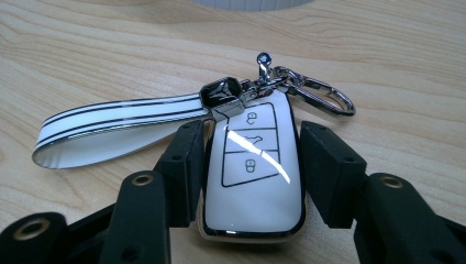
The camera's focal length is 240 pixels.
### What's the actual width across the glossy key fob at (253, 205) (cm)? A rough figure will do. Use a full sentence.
The glossy key fob at (253, 205) has a width of 3 centimetres.

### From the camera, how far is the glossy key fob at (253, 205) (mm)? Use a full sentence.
Along the camera's viewing axis, the glossy key fob at (253, 205) is 81 millimetres out.

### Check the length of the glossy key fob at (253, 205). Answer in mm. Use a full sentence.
Tip to tip, the glossy key fob at (253, 205) measures about 55 millimetres.

